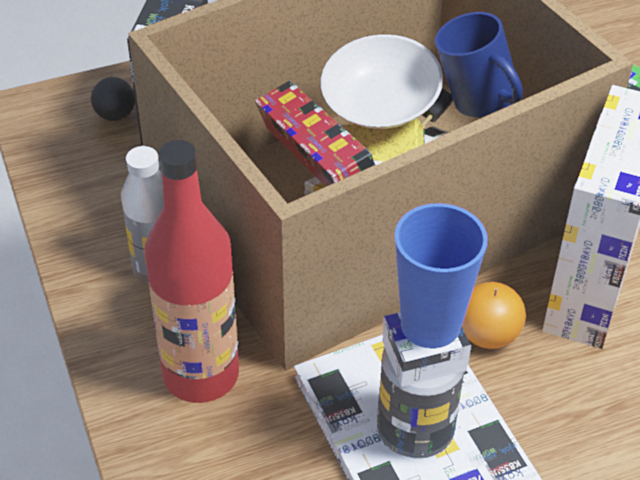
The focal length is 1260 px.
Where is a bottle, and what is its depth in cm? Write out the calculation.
Pixel: (191, 285)
Edge pixels: (148, 277), (231, 265)
Apparent span = sqrt((231 - 148)**2 + (277 - 265)**2) = 84 px
Actual span ~ 7.3 cm
Distance = focal length * actual span / apparent span = 1260 * 7.3 / 84 = 109.5 cm
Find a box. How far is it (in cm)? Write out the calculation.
Pixel: (599, 226)
Edge pixels: (576, 341), (632, 91)
Apparent span = sqrt((632 - 576)**2 + (341 - 91)**2) = 256 px
Actual span ~ 25.6 cm
Distance = focal length * actual span / apparent span = 1260 * 25.6 / 256 = 126.0 cm
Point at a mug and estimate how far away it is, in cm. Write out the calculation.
Pixel: (480, 70)
Edge pixels: (445, 75), (509, 54)
Apparent span = sqrt((509 - 445)**2 + (75 - 54)**2) = 67 px
Actual span ~ 6.7 cm
Distance = focal length * actual span / apparent span = 1260 * 6.7 / 67 = 126.0 cm
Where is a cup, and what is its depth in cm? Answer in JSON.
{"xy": [435, 289], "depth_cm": 99.0}
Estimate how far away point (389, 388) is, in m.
1.10
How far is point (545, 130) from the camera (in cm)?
122.1
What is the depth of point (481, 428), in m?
1.18
